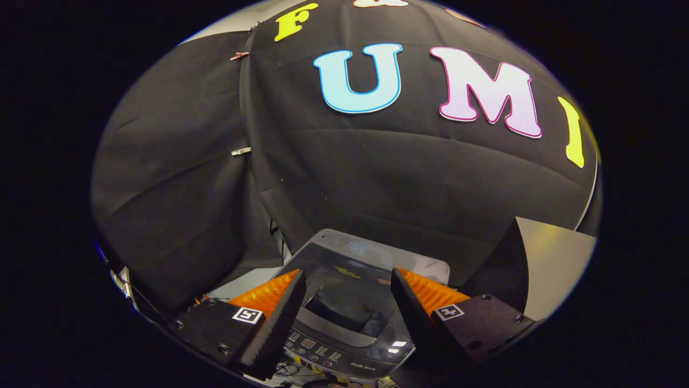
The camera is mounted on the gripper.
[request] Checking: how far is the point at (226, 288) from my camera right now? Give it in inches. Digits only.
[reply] 39
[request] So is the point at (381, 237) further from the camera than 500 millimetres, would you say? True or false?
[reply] true
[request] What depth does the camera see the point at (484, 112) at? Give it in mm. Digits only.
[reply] 320
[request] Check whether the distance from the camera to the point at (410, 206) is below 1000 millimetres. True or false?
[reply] true
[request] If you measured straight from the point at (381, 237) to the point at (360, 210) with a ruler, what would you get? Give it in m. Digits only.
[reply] 0.18
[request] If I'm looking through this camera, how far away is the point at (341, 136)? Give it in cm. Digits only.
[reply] 60
